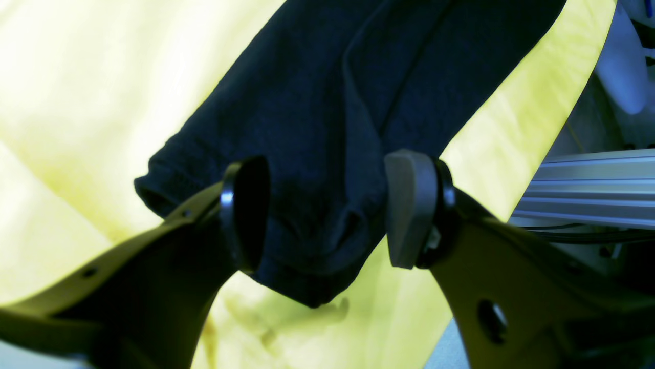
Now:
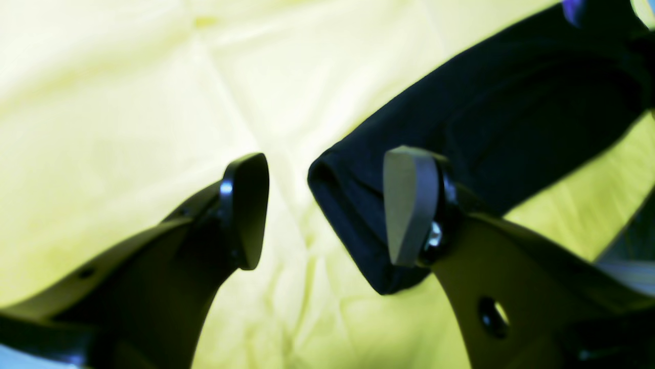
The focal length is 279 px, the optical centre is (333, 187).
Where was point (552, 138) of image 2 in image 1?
[479, 37]
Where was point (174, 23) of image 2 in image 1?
out of view
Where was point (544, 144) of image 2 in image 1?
[470, 49]
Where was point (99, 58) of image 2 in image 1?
out of view
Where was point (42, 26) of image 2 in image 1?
out of view
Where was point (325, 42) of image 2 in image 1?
out of view
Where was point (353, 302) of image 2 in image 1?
[283, 326]
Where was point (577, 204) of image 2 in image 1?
[517, 110]
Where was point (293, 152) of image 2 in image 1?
[119, 172]
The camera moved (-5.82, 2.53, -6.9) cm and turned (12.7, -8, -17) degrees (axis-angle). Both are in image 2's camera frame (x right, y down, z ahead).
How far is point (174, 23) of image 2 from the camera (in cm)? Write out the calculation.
In image 1: out of view, so can't triangulate
Estimated depth ≈ 21.9 cm
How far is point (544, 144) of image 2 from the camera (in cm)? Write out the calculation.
In image 1: (470, 49)
Lens distortion: small
With the camera's turn undone = (470, 49) rotated by (-12.7, 8, 17) degrees = (538, 161)
Disparity in y = 161 − 144 = 17 px
Pixels from centre = 161 − 187 = -26 px
Depth = (focal length × move down − pixels from centre × move ahead) / disparity = (279 × 2.53 − (-26) × (-6.9)) / 17 = (705.87 − 179.4) / 17 = 526.47 / 17 = 31.0 cm
